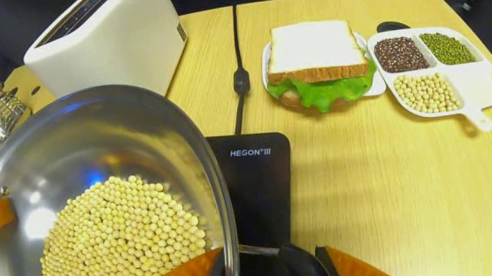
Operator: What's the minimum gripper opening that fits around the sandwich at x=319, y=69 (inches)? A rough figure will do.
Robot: I'd estimate 4 inches.
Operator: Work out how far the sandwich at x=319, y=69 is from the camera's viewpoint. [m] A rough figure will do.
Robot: Around 0.27 metres.
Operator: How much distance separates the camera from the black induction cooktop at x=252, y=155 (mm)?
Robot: Roughly 221 millimetres from the viewpoint.
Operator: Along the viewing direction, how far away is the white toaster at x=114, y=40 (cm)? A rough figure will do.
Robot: It's roughly 25 centimetres from the lens.
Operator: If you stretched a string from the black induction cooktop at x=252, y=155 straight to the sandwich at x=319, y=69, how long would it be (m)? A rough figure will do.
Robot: 0.12 metres
